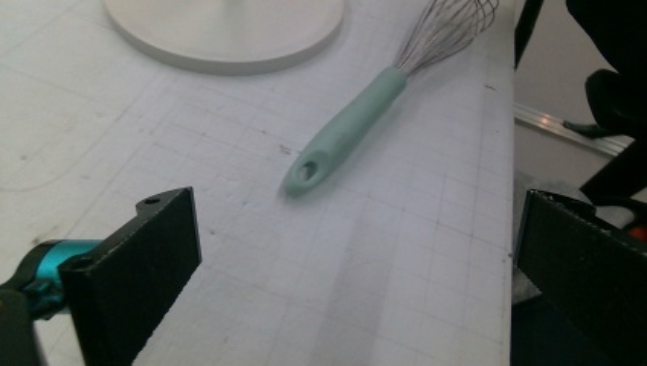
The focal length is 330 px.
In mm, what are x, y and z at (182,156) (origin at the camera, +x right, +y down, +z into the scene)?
(-91, -17, 212)

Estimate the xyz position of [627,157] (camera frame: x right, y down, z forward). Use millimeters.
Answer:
(371, -31, 401)

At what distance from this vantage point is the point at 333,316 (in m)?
0.176

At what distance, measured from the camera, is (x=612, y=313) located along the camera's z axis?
54mm

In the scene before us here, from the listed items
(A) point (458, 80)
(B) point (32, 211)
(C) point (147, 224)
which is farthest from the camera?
(A) point (458, 80)

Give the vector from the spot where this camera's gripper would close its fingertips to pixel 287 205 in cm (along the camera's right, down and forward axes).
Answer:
(-3.2, 0.6, 9.3)

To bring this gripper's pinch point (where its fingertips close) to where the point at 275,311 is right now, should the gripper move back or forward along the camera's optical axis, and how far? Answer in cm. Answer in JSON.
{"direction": "forward", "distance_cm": 6.0}

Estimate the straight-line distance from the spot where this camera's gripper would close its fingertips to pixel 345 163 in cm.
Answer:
11.7

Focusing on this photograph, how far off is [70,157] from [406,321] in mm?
220

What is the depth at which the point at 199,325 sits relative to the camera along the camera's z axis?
0.540 ft

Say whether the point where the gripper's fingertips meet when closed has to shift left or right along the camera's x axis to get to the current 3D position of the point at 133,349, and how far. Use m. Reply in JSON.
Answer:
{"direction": "left", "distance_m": 0.048}

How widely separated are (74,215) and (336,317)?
15.5cm

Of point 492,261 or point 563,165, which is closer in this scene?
point 492,261

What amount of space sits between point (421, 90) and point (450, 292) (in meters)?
0.166

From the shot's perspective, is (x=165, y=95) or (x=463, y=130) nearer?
(x=165, y=95)

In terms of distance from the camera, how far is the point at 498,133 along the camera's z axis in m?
0.268

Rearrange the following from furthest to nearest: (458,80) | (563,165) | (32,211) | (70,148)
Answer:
(563,165), (458,80), (70,148), (32,211)

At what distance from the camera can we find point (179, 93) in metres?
0.238

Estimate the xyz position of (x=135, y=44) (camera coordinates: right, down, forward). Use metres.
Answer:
(-0.144, -0.106, 0.252)

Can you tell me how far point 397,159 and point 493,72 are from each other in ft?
0.507

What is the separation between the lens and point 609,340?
55 mm

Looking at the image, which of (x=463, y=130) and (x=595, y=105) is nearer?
(x=463, y=130)

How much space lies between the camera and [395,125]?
0.835 feet

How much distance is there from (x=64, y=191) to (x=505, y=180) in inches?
11.36

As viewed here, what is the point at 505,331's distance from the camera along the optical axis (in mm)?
186

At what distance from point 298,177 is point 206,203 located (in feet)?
0.187

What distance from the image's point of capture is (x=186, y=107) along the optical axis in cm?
23.3
